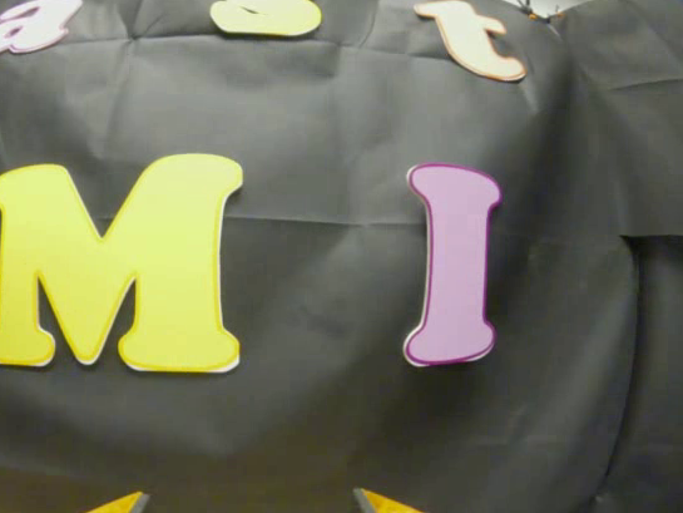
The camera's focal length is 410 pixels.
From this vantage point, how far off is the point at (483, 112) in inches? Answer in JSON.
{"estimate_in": 25.1}

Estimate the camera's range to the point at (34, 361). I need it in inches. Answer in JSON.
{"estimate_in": 14.9}

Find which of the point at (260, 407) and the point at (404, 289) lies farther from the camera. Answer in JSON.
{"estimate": "point at (404, 289)"}

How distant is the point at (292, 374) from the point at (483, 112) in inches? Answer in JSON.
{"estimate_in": 22.7}

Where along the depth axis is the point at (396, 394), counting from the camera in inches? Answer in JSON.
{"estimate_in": 19.9}

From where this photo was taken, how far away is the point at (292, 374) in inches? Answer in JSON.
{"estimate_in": 18.3}

